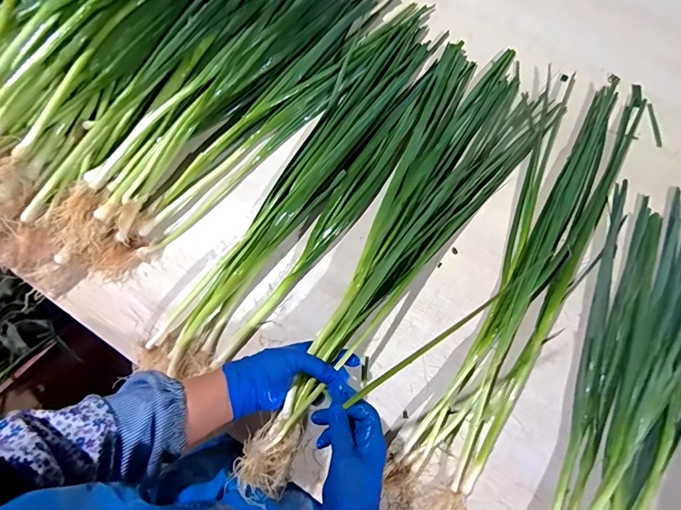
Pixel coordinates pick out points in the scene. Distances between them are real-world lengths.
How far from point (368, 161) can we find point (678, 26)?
609mm

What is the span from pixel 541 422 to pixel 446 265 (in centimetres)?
24.2

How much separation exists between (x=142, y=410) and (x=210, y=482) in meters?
0.118

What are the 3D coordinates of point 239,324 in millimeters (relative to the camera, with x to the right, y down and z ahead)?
(-144, 100, 568)

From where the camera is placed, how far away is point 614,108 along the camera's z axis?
62.4 centimetres

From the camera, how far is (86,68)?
21.72 inches

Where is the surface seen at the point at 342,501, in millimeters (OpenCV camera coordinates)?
(2, 239, 376)

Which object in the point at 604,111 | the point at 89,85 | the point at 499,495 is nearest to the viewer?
the point at 499,495

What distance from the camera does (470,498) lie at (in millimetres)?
483

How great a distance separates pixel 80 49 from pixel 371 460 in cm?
62.4

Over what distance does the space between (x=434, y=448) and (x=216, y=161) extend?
0.530 meters

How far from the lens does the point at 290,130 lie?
0.650 metres

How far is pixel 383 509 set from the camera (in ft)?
1.600

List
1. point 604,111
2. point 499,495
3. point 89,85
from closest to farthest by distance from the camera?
point 499,495, point 89,85, point 604,111

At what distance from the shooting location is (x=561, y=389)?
1.685 feet

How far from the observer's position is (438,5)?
0.713 meters

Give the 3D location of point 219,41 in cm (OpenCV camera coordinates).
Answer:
(-18.4, -32.5, 61.3)

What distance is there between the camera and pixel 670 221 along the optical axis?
56.0 centimetres

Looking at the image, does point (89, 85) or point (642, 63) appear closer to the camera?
point (89, 85)

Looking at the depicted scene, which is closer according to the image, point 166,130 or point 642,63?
point 166,130

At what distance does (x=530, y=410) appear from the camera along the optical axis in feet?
1.671

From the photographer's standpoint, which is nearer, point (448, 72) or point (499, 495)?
point (499, 495)

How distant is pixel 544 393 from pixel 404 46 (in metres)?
0.586
